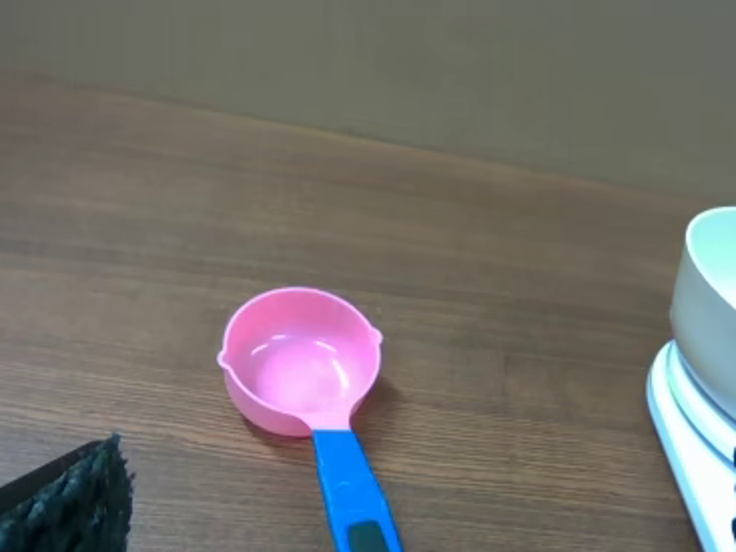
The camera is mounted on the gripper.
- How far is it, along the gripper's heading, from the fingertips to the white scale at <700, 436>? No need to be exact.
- around 18 centimeters
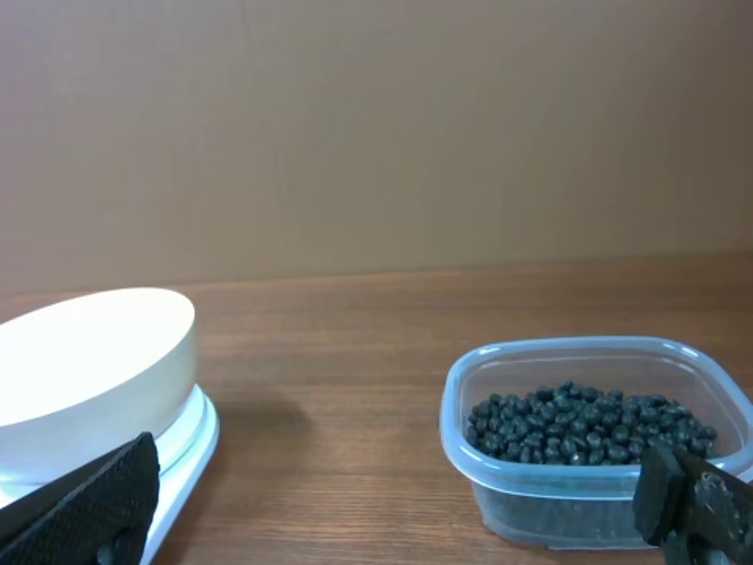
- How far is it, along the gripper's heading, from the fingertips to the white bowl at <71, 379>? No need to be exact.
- around 26 centimeters
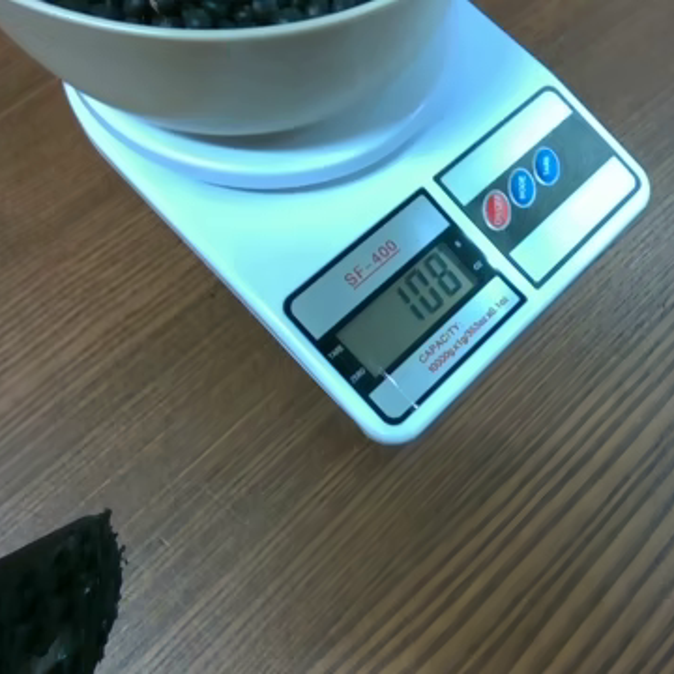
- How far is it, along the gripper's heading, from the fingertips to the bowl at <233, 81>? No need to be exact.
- around 9 centimeters
